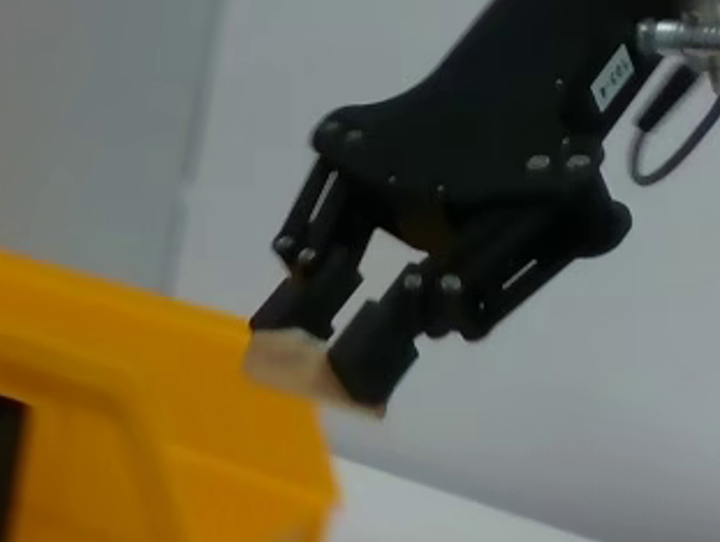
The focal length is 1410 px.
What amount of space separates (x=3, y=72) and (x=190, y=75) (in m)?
0.219

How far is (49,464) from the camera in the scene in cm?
48.3

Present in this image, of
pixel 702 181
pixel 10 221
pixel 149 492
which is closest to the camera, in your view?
pixel 149 492

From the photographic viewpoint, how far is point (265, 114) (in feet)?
3.065

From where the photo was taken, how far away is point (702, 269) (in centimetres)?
87.0

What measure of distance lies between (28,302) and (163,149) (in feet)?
1.000

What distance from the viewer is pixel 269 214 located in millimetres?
939

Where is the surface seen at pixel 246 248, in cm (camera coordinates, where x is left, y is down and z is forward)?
(7.6, -1.5, 94.7)

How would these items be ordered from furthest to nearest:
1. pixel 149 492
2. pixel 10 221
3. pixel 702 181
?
pixel 702 181
pixel 10 221
pixel 149 492

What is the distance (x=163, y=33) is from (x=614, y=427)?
1.218ft

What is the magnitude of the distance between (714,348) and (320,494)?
0.364m

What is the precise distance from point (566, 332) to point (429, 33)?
206 mm

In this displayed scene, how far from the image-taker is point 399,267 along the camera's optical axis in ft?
3.019

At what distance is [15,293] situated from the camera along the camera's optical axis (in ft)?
2.053

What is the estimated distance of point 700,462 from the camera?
88.2 centimetres

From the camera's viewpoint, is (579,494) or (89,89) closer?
(89,89)

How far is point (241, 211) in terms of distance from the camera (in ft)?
3.103

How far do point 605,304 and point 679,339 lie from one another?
4.7 cm

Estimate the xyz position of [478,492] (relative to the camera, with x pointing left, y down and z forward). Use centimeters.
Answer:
(-7.4, 14.1, 92.1)

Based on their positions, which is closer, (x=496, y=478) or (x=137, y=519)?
(x=137, y=519)

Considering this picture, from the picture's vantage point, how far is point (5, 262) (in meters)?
0.630

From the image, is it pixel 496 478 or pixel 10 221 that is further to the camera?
pixel 496 478

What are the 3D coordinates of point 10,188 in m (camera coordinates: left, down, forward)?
(0.190, -0.044, 0.753)
